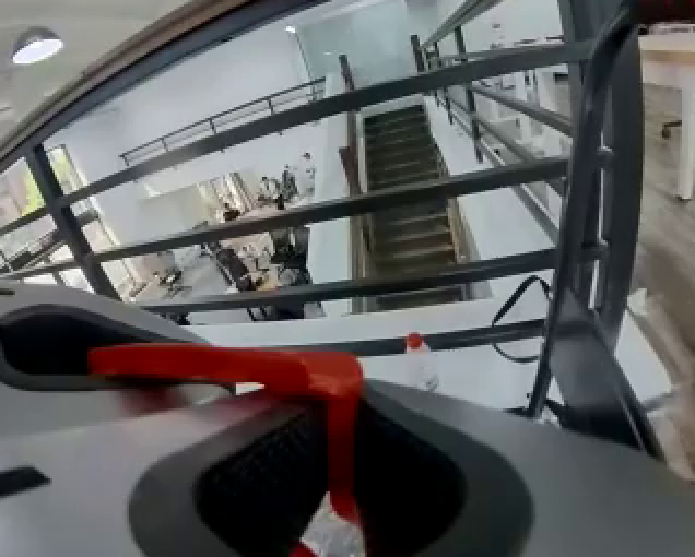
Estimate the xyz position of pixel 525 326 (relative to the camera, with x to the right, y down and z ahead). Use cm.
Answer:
(38.2, 11.2, 67.5)

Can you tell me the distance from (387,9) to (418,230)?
4732 mm

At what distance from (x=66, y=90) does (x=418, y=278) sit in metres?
0.847

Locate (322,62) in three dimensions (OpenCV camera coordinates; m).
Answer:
(-0.528, -4.684, 6.174)

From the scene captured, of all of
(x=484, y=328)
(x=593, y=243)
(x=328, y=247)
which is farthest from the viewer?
(x=328, y=247)

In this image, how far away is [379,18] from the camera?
18.034ft

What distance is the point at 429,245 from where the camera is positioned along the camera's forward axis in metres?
4.976

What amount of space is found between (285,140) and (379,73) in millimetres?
2548

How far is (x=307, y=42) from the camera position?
5.920 metres

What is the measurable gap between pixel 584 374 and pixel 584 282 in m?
0.508

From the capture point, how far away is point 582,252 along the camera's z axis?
551 mm

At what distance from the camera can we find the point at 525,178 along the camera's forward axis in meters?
0.478

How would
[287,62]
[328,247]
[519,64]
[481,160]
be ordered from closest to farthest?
[519,64] → [481,160] → [328,247] → [287,62]

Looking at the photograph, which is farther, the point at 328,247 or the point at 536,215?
the point at 328,247

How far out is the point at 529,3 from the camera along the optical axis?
391.5cm

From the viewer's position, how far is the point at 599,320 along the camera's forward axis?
615mm

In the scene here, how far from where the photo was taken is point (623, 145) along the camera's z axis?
41.6cm

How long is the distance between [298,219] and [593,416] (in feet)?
1.711

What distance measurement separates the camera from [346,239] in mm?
4119

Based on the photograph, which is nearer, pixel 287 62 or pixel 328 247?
pixel 328 247

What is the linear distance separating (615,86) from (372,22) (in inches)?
283.73

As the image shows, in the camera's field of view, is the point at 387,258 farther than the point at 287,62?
No

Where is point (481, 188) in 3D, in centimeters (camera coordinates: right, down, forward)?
(22.0, -14.0, 50.0)
